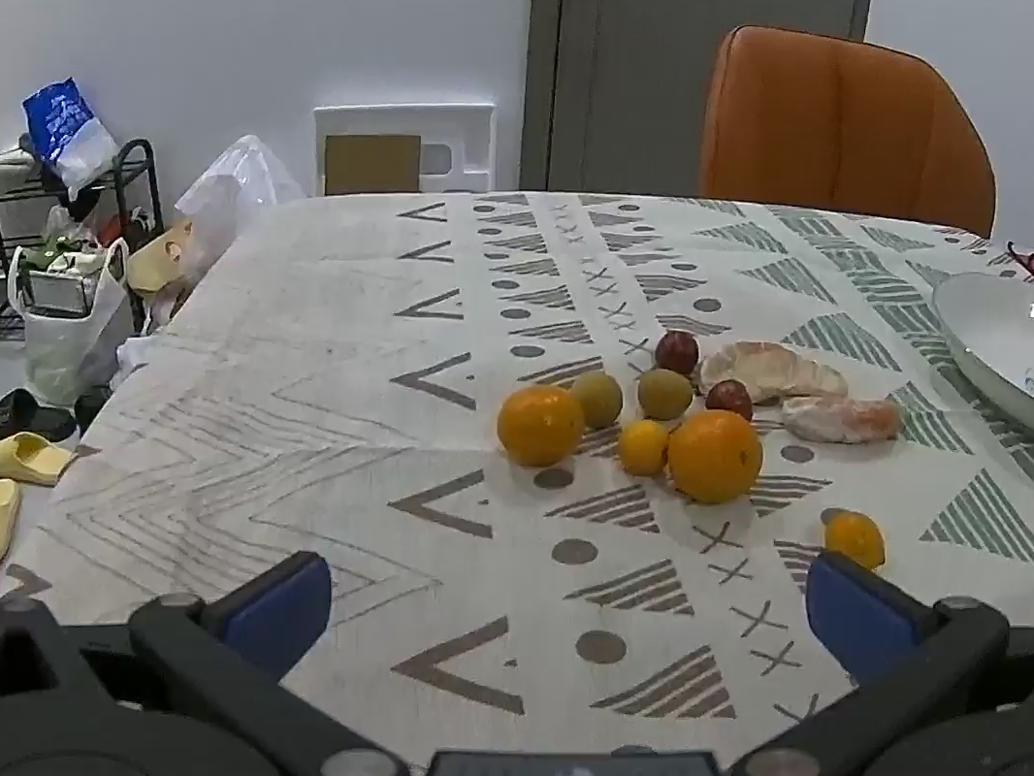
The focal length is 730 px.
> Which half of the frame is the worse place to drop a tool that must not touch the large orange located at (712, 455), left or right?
Right
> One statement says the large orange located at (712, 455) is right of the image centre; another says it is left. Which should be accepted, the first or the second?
The first
